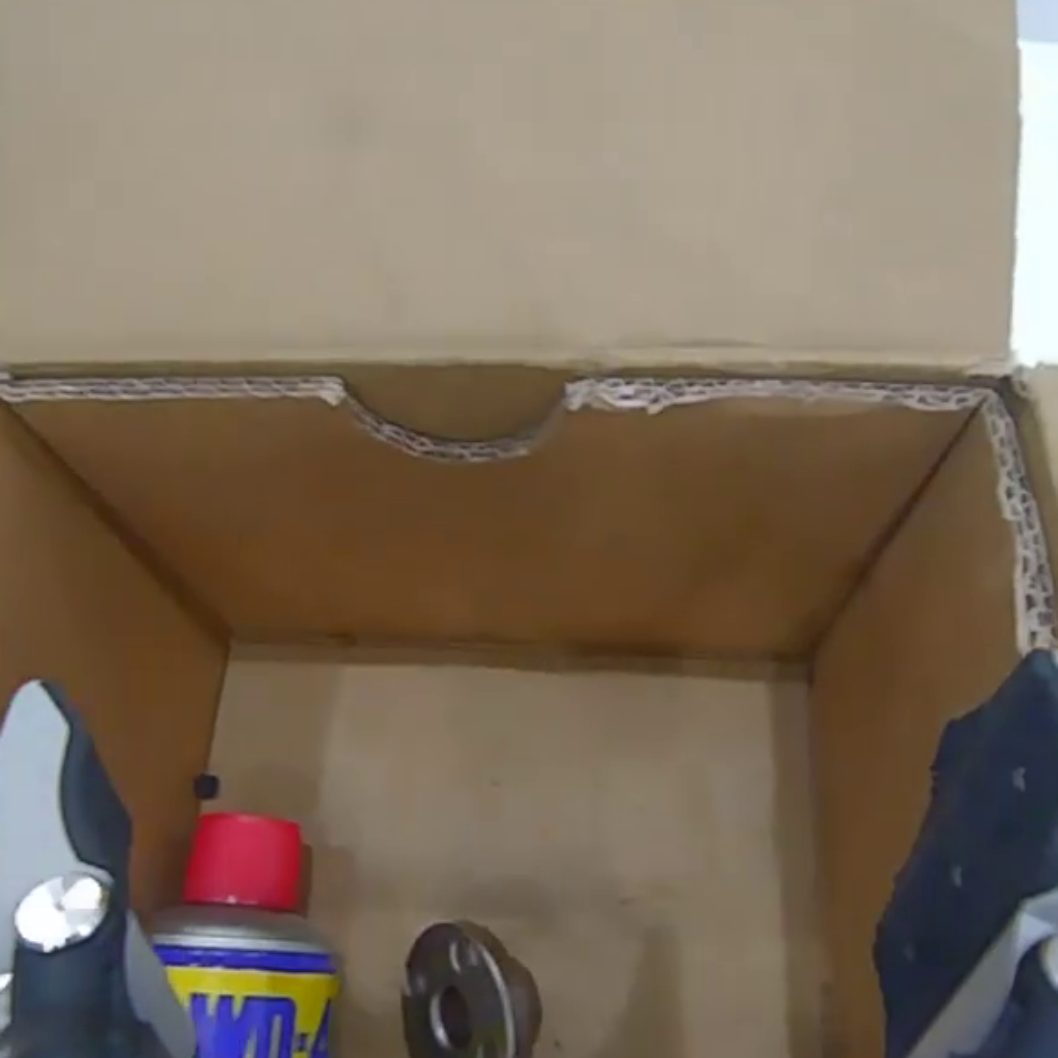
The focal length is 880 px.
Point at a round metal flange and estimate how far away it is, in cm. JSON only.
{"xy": [467, 1006], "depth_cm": 25.1}
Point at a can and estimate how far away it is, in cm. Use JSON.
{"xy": [257, 978], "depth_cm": 23.3}
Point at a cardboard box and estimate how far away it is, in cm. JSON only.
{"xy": [499, 425], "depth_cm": 20.4}
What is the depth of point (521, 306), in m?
0.183
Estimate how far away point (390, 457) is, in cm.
21.6
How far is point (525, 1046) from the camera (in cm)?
25.1
